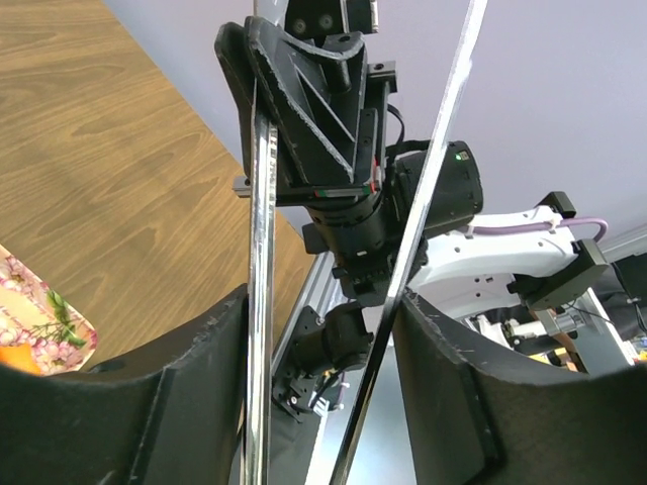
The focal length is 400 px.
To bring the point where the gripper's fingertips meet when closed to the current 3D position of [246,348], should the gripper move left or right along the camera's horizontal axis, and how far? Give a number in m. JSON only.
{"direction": "left", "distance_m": 0.024}

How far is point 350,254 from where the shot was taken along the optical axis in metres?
0.310

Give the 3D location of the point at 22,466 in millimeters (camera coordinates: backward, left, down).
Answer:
(-41, 32, 23)

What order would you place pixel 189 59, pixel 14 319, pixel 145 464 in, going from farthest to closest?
pixel 189 59, pixel 14 319, pixel 145 464

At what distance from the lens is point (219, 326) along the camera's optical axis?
0.101m

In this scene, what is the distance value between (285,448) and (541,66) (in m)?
0.700

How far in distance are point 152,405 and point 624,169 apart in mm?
872

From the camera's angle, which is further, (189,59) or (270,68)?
(189,59)

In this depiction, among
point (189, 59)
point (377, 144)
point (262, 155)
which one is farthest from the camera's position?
point (189, 59)

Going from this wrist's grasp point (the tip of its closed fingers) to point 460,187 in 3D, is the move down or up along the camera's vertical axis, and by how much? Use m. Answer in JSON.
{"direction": "up", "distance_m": 0.057}

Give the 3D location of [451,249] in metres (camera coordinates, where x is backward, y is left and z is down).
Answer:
(-0.361, -0.114, 0.003)

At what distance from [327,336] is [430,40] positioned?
496 millimetres

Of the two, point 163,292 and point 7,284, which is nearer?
point 7,284

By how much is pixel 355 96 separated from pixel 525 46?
57.7 cm

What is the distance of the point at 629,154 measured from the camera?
2.264 feet

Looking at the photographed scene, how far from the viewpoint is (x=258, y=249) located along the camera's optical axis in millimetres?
127

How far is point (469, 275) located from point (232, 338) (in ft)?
1.062

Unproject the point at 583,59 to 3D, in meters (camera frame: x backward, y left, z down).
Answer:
(-0.619, -0.407, -0.295)

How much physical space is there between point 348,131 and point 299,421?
48.5 cm

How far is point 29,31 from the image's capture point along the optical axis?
0.508m

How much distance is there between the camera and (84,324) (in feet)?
1.262

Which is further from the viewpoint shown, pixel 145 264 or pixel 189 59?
pixel 189 59

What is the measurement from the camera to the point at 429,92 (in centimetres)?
67.7

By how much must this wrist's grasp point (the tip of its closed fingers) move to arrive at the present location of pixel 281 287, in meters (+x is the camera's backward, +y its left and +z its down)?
(-0.536, 0.077, 0.055)

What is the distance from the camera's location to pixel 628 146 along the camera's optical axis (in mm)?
683

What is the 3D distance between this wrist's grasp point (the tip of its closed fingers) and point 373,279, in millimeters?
186

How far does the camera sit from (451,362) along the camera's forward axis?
0.078 m
